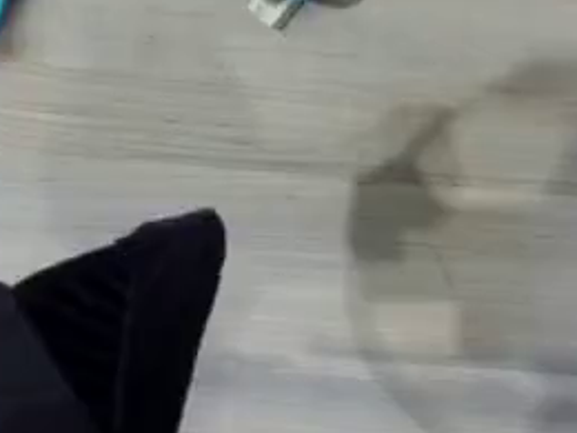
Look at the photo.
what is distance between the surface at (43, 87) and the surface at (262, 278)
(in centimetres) 14.8
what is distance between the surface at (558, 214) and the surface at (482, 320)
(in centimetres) 6.4
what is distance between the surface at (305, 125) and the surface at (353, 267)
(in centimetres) 7.5
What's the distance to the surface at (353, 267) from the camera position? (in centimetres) 40.5
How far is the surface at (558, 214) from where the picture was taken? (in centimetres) 38.1
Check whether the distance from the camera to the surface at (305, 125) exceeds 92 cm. No
